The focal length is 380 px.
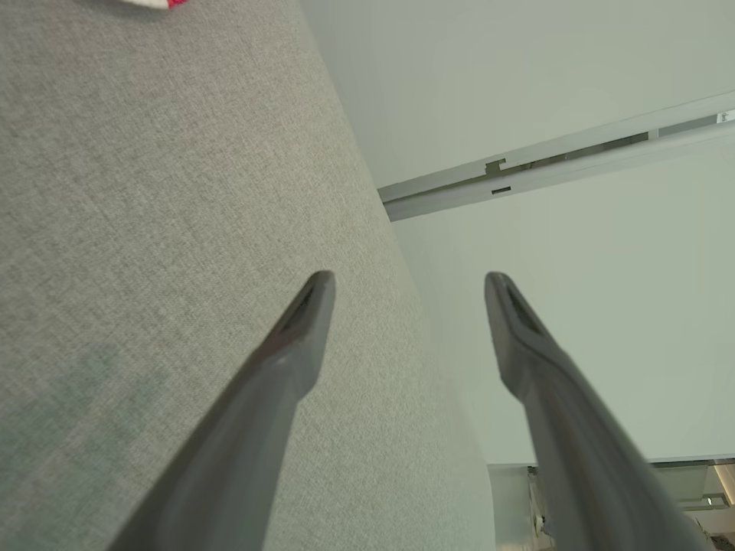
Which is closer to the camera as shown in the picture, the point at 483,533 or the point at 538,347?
the point at 538,347

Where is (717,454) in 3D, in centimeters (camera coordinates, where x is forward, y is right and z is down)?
(89.1, 92.7, 47.9)

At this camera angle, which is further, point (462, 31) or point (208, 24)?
point (462, 31)

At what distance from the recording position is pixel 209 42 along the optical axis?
20.7 cm

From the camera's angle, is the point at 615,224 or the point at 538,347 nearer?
the point at 538,347

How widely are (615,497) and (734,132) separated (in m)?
0.752

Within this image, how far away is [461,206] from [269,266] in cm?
55.4

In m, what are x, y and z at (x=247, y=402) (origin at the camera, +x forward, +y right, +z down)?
(0.070, -0.022, 0.023)

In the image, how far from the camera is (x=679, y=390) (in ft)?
2.702

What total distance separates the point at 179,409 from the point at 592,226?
72.2 cm

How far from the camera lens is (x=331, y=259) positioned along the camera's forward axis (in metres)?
0.278

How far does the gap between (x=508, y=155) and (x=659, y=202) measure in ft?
0.923

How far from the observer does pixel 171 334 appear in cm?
15.9

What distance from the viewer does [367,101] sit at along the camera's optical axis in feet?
2.054

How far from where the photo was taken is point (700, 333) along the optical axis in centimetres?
72.6

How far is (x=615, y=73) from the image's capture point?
1.691 ft

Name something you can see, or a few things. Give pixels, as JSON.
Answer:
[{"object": "garment", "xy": [153, 4]}]

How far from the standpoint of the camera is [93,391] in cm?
13.1
